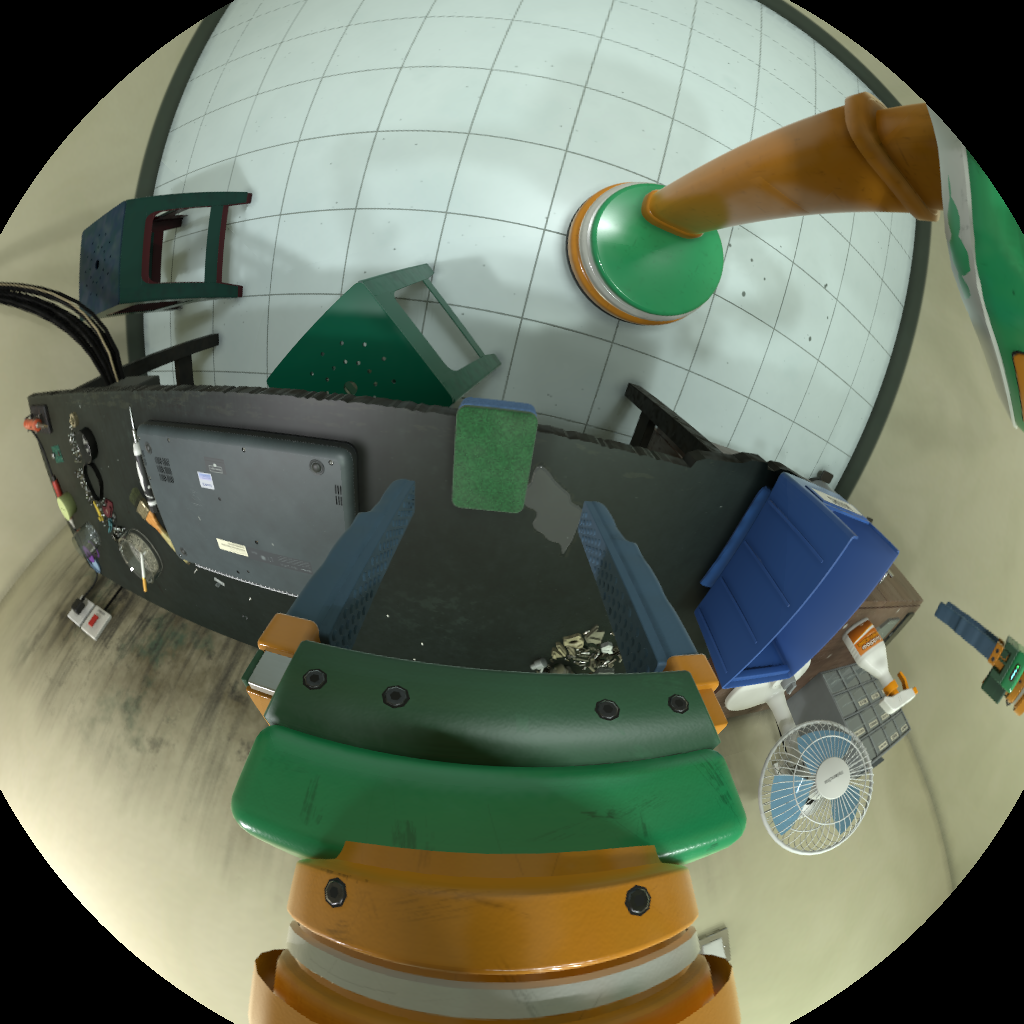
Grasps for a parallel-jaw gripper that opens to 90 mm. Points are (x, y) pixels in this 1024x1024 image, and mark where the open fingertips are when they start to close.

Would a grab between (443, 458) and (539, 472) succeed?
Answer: Yes

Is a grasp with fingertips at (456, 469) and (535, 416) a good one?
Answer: No

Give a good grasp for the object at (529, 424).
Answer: [[446, 447], [541, 457]]

